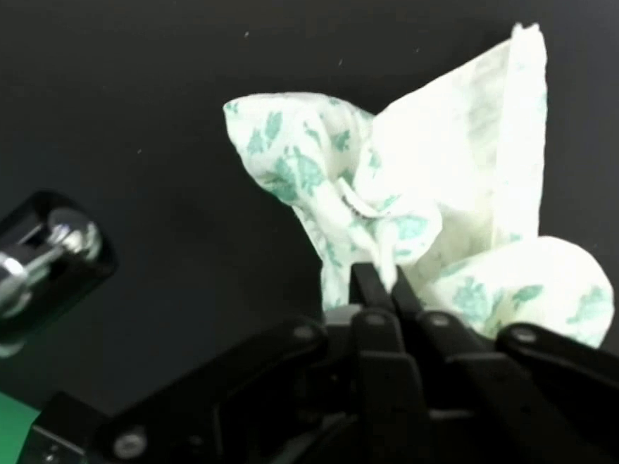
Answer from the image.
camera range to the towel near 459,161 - 19.7 centimeters
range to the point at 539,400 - 9.3 centimeters
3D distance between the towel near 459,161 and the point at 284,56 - 10.0 centimeters
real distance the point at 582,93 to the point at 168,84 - 19.2 centimeters
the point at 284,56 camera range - 24.4 centimeters
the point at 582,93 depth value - 23.2 centimeters
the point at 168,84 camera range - 26.0 centimeters
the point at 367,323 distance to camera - 12.6 centimeters
